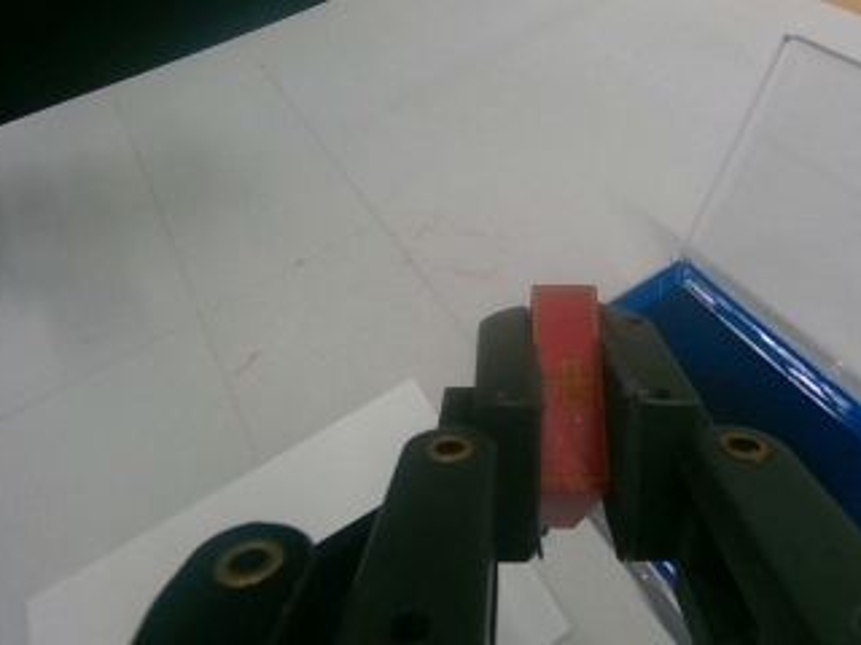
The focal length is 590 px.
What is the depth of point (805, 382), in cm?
18.6
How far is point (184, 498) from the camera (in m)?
0.210
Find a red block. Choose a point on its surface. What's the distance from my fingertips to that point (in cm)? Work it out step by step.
Where the fingertips would meet: pixel (553, 355), depth ≈ 11.2 cm
Red block: pixel (566, 305), depth ≈ 10.2 cm
Forward = object depth − fingertip depth = 10.2 − 11.2 = -1.0 cm
Right of the fingertips ≈ 0.1 cm
Down from the fingertips ≈ -0.9 cm
Distance = √(forward² + right² + down²) = √((-1.0)² + 0.1² + (-0.9)²) = 1.3 cm
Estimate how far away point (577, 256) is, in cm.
25.4
